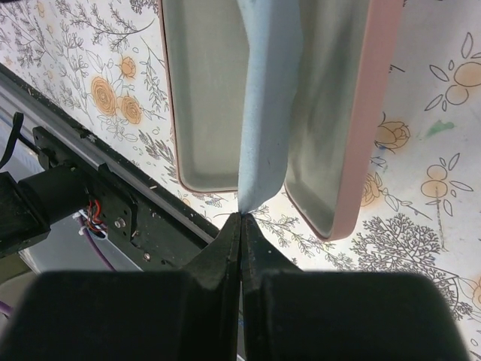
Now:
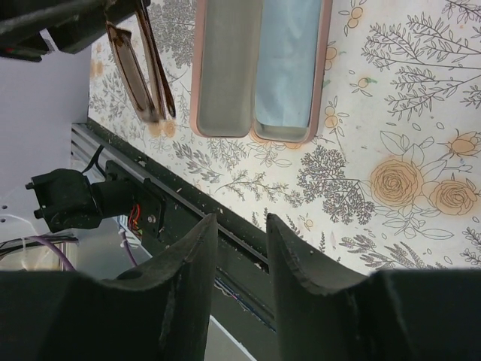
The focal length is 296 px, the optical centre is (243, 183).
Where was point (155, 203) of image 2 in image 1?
[121, 204]
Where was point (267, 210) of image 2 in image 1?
[296, 262]
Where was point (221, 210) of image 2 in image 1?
hidden
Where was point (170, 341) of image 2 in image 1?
on the gripper
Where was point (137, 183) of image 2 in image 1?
[89, 172]
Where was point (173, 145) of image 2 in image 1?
[140, 136]
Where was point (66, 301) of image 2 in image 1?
on the gripper
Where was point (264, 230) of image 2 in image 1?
hidden
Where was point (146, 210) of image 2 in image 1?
[109, 208]
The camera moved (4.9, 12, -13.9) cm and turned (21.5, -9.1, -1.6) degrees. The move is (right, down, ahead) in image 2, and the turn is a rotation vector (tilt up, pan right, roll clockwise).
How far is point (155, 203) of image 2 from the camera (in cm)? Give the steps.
Same point in image 1: (121, 204)
Lens distortion: small
With the camera's turn undone = (121, 204) rotated by (-21.5, 9.1, 1.6) degrees = (162, 317)
Parallax in y = 317 - 203 = 114 px
Pixels from centre = 317 - 183 = 134 px
Depth = (focal length * move down - pixels from centre * move ahead) / parallax = (296 * 12 - 134 * (-13.9)) / 114 = (3552 - (-1862.6)) / 114 = 5414.6 / 114 = 47.5 cm
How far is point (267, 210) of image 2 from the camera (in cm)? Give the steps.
Same point in image 1: (296, 262)
Lens distortion: small
With the camera's turn undone = (296, 262) rotated by (-21.5, 9.1, 1.6) degrees = (359, 413)
Parallax in y = 413 - 210 = 203 px
Pixels from centre = 413 - 183 = 230 px
Depth = (focal length * move down - pixels from centre * move ahead) / parallax = (296 * 12 - 230 * (-13.9)) / 203 = (3552 - (-3197)) / 203 = 6749 / 203 = 33.2 cm
